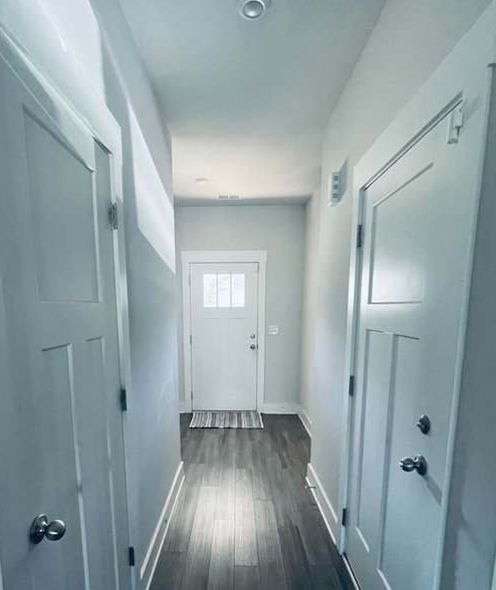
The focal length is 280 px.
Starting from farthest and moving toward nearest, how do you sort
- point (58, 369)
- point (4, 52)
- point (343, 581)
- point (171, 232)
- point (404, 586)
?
1. point (171, 232)
2. point (343, 581)
3. point (404, 586)
4. point (58, 369)
5. point (4, 52)

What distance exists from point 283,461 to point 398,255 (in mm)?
2128

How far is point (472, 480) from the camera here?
75cm

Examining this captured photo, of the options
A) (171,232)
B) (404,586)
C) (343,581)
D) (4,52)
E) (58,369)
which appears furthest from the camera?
(171,232)

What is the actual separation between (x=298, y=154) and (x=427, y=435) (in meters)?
2.21

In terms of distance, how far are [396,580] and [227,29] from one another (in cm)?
236

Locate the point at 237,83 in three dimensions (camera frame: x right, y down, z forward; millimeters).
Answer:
(-77, -1155, 1664)

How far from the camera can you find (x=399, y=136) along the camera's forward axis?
3.82 feet

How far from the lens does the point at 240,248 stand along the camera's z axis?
3.58 m

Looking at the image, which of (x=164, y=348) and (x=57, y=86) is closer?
(x=57, y=86)

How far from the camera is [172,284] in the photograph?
1983 millimetres

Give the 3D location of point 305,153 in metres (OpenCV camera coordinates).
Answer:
(0.44, -1.13, 2.45)

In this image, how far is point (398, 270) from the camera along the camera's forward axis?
3.87ft

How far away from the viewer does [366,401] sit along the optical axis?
139 cm

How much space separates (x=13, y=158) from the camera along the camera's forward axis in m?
0.56

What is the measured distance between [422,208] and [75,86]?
1.13m

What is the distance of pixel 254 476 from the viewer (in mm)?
2228

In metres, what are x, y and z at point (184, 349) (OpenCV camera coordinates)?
(-0.84, 0.72, 3.50)

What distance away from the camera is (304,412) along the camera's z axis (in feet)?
11.1

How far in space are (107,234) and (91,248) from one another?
137 millimetres

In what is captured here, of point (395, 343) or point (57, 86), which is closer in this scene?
point (57, 86)

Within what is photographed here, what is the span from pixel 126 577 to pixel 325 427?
1.38 meters

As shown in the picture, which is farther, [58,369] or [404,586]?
[404,586]
